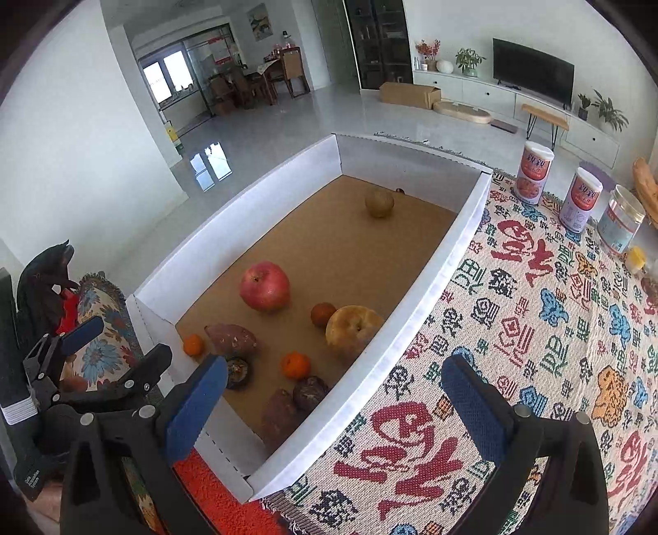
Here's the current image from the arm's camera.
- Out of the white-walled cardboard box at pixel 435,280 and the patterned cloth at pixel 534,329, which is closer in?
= white-walled cardboard box
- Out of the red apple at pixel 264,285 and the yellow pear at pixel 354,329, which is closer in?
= yellow pear
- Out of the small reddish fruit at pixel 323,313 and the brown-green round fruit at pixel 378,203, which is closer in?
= small reddish fruit
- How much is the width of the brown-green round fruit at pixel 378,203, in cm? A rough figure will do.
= 5
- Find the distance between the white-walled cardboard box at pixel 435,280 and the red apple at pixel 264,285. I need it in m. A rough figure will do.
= 0.18
